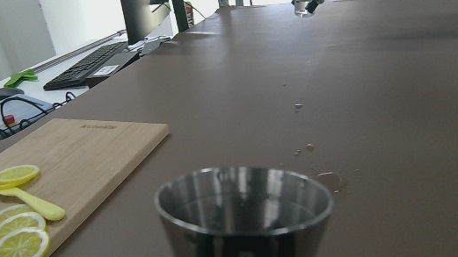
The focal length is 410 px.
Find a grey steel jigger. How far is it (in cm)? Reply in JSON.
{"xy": [244, 226], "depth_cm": 13.0}
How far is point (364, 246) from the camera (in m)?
0.38
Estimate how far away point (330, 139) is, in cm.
56.5
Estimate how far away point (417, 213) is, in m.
0.41
